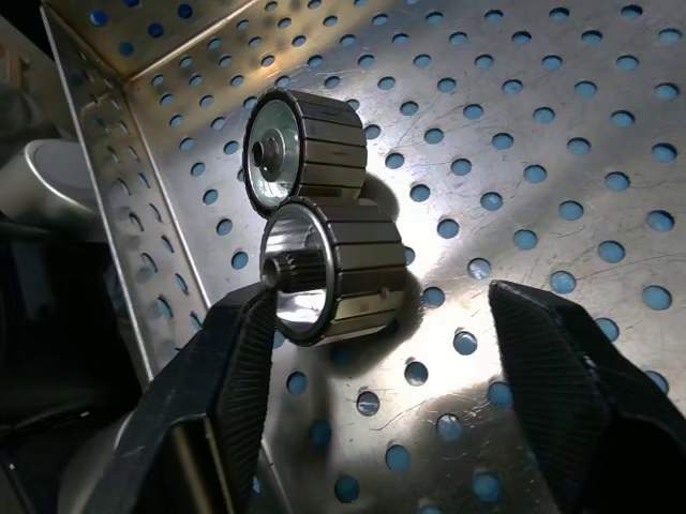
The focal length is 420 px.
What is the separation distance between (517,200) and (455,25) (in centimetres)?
7.9

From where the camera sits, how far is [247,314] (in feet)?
0.263

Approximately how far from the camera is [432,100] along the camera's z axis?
14.8 centimetres

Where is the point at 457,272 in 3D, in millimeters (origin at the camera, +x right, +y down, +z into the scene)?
(36, 3, 122)

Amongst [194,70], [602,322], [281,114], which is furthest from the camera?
[194,70]

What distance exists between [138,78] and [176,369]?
19.2 cm

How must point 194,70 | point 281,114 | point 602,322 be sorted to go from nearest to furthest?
point 602,322 < point 281,114 < point 194,70

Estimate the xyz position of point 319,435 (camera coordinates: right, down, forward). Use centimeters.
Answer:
(-0.4, 4.8, 11.7)

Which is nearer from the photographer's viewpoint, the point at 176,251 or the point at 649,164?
the point at 649,164

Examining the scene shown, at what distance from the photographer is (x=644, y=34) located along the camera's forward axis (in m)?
0.130

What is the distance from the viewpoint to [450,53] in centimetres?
15.3

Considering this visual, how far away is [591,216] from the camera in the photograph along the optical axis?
0.116 m

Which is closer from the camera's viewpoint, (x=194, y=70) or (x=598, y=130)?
(x=598, y=130)

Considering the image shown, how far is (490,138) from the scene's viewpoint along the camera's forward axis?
13.5 centimetres

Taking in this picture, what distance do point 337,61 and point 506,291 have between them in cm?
12.4

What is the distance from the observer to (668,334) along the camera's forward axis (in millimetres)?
100

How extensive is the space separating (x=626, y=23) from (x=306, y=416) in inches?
6.25

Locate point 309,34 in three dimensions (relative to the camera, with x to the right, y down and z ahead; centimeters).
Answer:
(-1.0, -9.9, 18.3)

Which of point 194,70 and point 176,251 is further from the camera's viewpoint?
point 194,70

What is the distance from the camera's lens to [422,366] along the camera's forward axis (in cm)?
11.4

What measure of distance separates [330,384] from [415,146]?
8.3 centimetres

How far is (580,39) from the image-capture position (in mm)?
136

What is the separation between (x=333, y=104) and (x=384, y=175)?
0.029 metres
